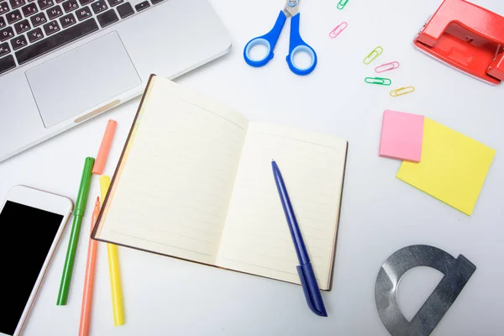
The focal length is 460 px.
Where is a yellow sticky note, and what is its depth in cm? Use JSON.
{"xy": [449, 166], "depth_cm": 48.5}
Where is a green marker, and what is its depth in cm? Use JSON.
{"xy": [75, 231], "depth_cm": 45.5}
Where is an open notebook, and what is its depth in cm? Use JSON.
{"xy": [221, 186], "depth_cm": 45.9}
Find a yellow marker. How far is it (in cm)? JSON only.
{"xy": [113, 269], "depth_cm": 44.6}
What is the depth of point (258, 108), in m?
0.51
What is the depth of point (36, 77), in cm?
48.6
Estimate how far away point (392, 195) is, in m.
0.48
